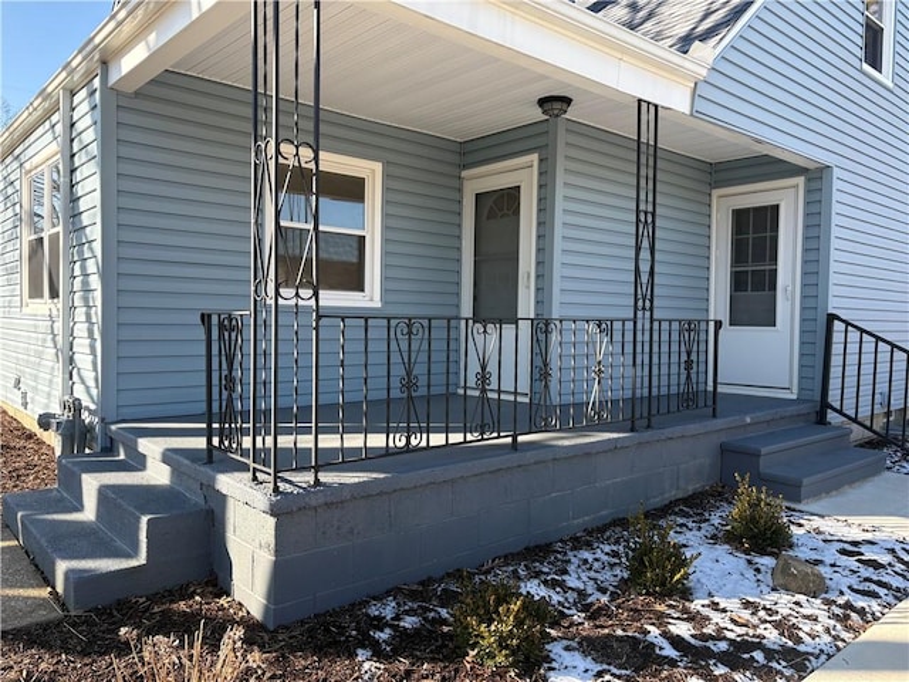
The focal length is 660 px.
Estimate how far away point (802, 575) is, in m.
3.031
